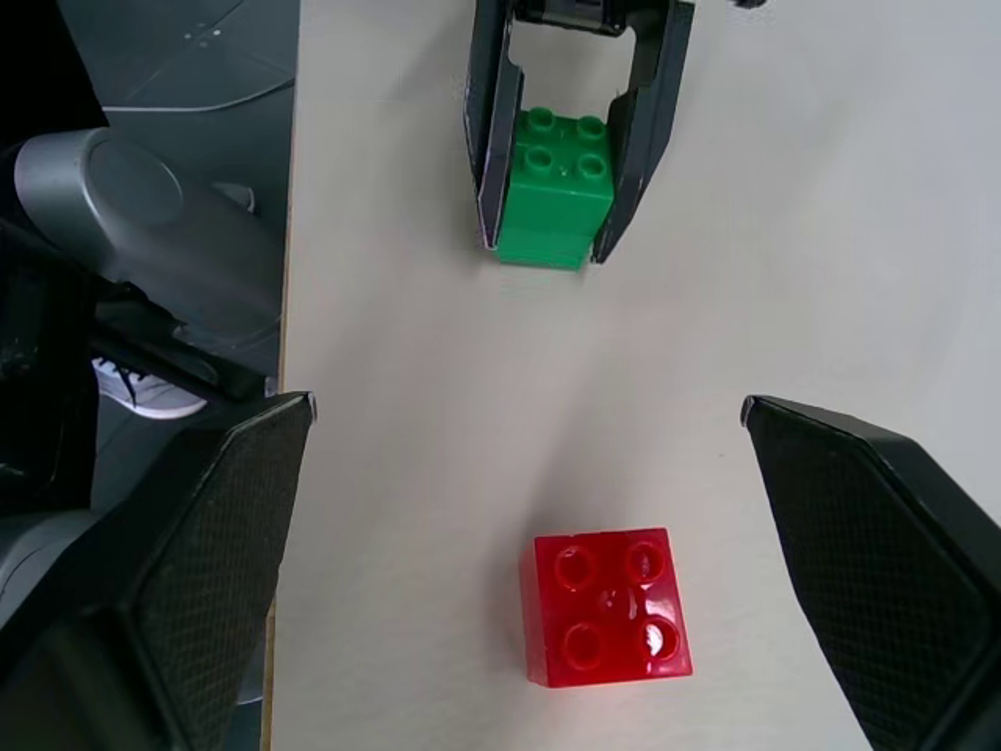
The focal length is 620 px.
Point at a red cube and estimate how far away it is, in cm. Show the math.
Position in the image: (609, 607)
Endpoints: (600, 533), (611, 683)
Size in the image = sqrt((611 - 600)^2 + (683 - 533)^2) = 150 px
Physical size: about 3.0 cm
Distance = focal length * physical size / size in the image = 620 * 3.0 / 150 = 12.4 cm
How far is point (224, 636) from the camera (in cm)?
6.6
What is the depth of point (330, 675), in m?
0.147
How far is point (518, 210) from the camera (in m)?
0.176
